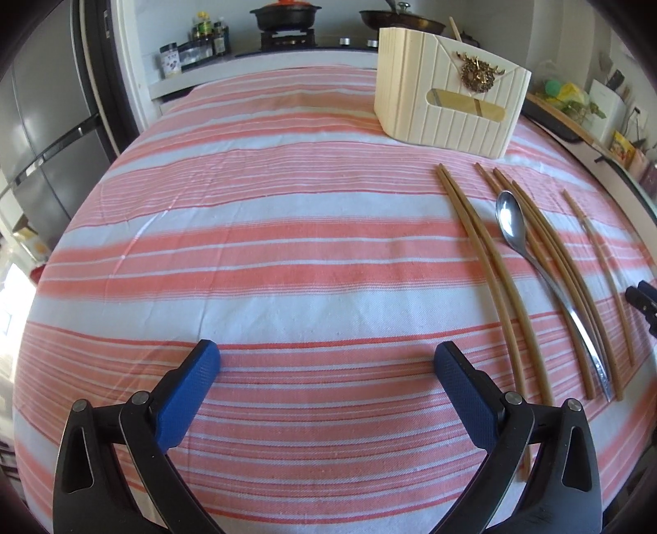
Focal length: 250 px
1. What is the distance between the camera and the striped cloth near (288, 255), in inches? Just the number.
5.6
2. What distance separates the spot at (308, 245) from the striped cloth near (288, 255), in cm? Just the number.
1.4
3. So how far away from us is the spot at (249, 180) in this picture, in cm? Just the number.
18.5
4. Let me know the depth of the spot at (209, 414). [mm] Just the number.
90
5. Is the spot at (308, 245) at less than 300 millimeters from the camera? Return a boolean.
true
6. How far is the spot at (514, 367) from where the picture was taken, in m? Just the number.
0.100
